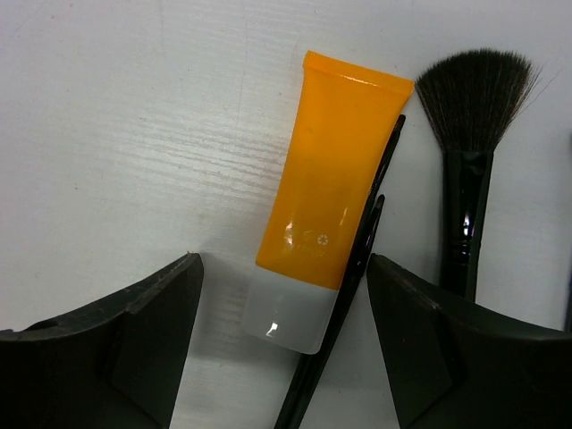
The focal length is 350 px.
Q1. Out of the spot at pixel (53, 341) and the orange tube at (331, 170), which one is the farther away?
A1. The orange tube at (331, 170) is the farther one.

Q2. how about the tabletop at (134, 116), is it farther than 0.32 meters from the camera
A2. No

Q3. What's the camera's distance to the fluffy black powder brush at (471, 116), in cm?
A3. Somewhere near 13.8 centimeters.

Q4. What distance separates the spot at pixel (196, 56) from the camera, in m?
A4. Somewhere near 0.151 meters.

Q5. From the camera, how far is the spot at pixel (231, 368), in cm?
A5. Roughly 15.4 centimeters.

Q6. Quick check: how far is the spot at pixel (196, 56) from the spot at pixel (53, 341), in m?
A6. Around 0.129 meters.

